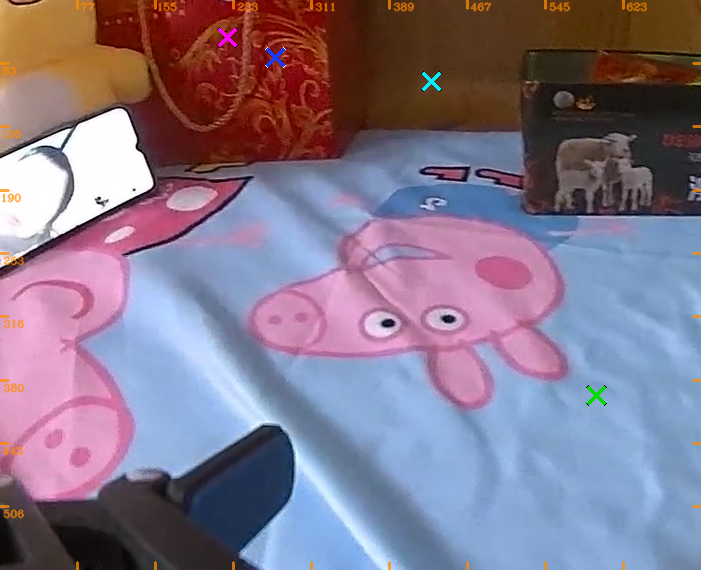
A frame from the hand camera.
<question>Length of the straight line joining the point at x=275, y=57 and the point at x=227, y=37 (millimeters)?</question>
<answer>Close to 43 millimetres.</answer>
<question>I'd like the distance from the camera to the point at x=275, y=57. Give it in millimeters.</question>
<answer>Around 524 millimetres.</answer>
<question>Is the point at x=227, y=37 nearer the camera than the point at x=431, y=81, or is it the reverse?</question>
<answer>Looks like the point at x=227, y=37.</answer>
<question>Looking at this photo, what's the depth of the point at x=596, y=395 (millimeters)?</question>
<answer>268 millimetres.</answer>
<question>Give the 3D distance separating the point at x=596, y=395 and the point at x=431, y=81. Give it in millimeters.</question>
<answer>Just about 416 millimetres.</answer>
